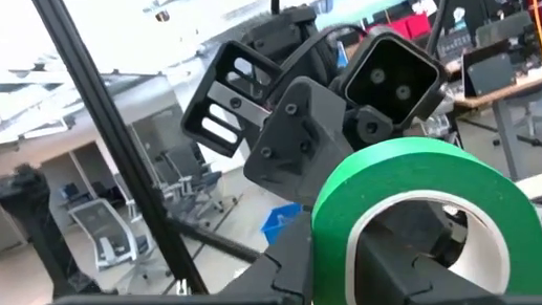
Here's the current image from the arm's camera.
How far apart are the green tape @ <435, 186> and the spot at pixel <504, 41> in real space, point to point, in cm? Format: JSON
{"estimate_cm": 221.7}
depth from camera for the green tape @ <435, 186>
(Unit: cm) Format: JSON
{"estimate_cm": 7.9}
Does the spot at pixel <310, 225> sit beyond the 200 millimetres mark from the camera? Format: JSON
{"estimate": false}
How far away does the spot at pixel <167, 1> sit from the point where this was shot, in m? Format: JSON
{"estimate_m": 4.363}
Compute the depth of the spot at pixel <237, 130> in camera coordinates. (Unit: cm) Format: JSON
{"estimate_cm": 19.5}
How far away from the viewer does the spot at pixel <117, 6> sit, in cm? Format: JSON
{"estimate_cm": 413.1}
